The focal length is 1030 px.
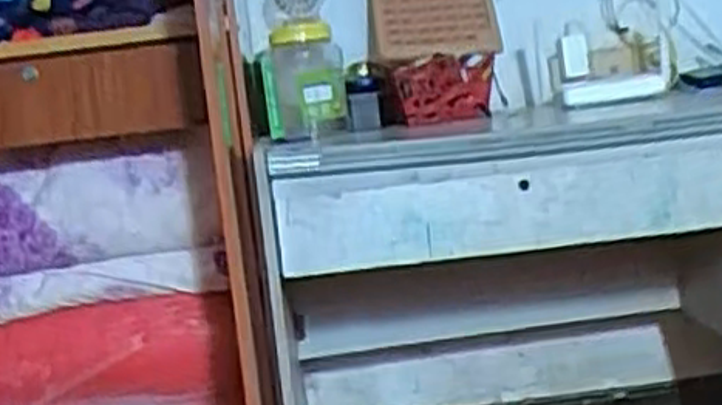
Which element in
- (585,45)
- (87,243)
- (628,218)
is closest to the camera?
(628,218)

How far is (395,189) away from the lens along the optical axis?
59.40 inches

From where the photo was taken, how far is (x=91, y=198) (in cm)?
159.7

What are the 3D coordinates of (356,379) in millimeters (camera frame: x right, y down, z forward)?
(-10, 352, 2052)

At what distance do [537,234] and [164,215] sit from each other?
1.883ft

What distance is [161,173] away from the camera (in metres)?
1.582

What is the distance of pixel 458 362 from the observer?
2.074 meters

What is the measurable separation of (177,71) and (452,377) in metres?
0.930

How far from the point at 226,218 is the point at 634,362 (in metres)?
0.915

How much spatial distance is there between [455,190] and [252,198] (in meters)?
0.339

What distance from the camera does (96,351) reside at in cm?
161.5

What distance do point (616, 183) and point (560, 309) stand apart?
0.491 meters

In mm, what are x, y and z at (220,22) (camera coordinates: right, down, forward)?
(-232, -297, 1687)

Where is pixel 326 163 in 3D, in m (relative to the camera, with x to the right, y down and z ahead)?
(-0.050, -0.058, 1.519)

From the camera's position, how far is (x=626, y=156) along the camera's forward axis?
1473 millimetres

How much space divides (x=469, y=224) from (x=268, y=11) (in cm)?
115.8

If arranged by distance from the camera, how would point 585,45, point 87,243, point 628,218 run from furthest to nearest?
point 585,45, point 87,243, point 628,218

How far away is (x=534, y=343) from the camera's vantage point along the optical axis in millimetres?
2046

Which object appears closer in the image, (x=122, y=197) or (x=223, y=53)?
(x=122, y=197)

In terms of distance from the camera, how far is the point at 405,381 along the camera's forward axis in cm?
209.6

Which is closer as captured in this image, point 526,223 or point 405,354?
point 526,223

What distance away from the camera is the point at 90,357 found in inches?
63.56

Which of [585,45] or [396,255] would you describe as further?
[585,45]
